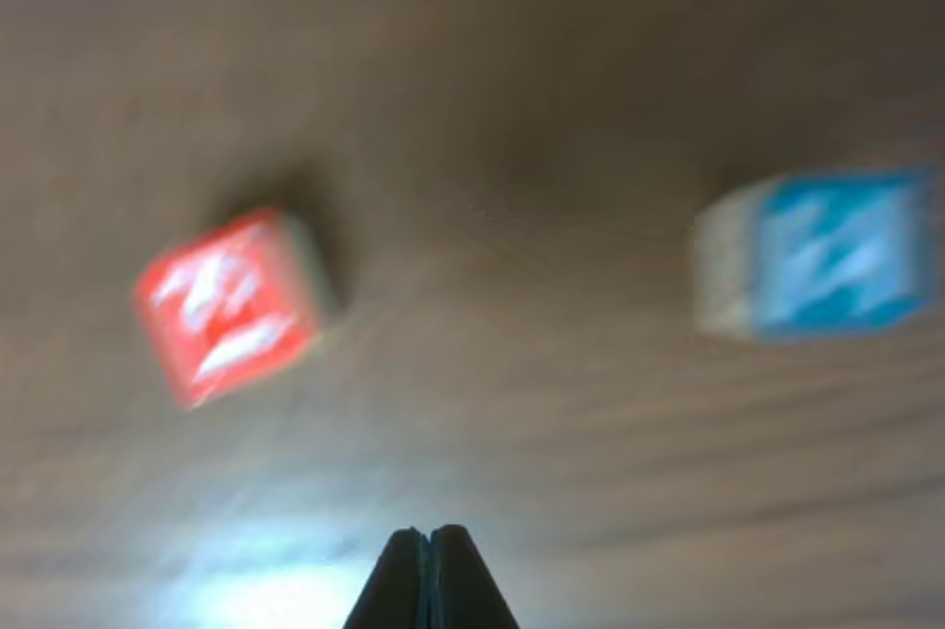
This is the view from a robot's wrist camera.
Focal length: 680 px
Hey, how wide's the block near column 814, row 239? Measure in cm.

3.2

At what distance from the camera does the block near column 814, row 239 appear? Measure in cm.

13.2

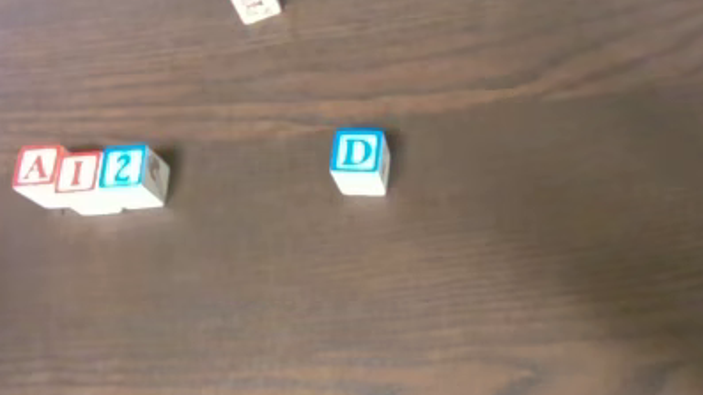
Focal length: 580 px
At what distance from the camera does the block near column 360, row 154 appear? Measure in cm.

34.8

